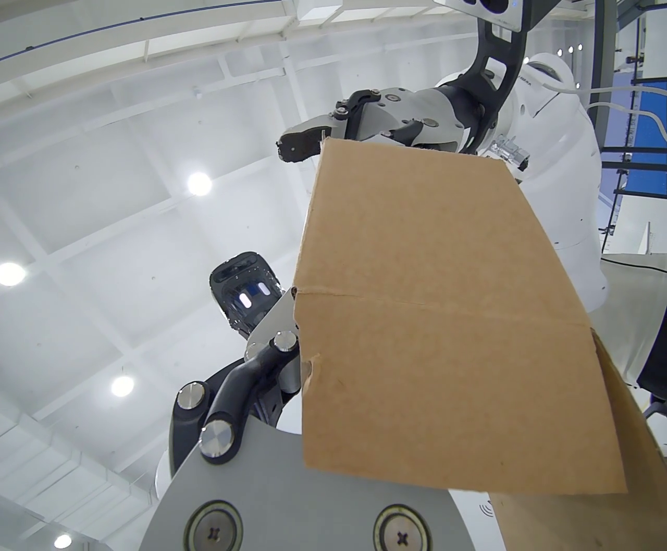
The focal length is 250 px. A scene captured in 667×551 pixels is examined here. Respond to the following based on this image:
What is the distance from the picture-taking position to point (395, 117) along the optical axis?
0.160 m

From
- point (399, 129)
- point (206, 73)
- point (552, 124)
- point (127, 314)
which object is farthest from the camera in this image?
point (127, 314)

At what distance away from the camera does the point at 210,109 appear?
3381 millimetres

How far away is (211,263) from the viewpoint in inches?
157.55

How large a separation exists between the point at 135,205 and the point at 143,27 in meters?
2.056

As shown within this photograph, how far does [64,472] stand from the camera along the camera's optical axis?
3520 mm

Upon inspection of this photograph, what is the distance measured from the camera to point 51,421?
3588 mm

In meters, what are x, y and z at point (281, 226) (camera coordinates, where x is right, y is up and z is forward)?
(-0.632, 0.705, 4.147)

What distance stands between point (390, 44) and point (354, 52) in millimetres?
612

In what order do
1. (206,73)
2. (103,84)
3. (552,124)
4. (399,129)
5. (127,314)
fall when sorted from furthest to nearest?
(127,314) → (206,73) → (103,84) → (552,124) → (399,129)

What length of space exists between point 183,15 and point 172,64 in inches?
25.65

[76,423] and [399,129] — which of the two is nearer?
[399,129]

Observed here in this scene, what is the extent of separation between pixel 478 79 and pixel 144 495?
6586 millimetres

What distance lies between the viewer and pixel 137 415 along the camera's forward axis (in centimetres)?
413.1

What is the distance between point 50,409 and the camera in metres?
3.515

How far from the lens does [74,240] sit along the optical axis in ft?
10.474

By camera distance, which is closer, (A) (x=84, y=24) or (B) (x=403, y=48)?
(A) (x=84, y=24)

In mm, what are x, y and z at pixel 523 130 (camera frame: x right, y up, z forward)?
(175, 118, 196)

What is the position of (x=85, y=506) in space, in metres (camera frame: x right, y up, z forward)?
(-3.900, -3.988, 3.768)

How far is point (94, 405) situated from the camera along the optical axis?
381.2 centimetres

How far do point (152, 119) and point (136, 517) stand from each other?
6530 millimetres

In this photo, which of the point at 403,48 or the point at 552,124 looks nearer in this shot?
the point at 552,124

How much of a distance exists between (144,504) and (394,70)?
840.6cm
